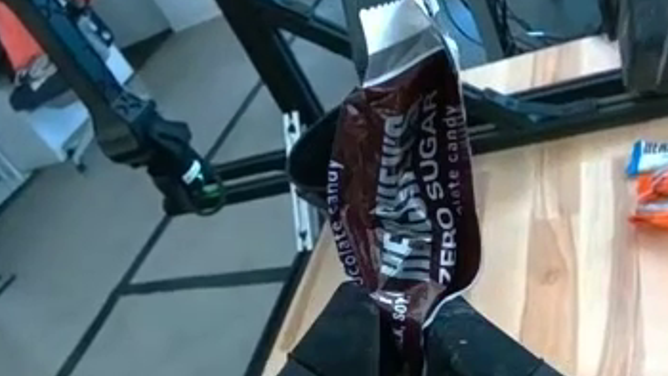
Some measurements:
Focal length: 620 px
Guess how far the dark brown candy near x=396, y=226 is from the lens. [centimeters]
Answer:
approximately 9.5 centimeters
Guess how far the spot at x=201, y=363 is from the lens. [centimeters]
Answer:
approximately 193.7 centimeters
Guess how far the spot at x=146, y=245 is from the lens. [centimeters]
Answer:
approximately 272.5 centimeters
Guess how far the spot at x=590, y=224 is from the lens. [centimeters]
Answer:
approximately 51.0 centimeters
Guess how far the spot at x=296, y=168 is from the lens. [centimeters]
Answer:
approximately 58.0 centimeters
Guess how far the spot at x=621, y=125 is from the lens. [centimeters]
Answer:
approximately 58.5 centimeters
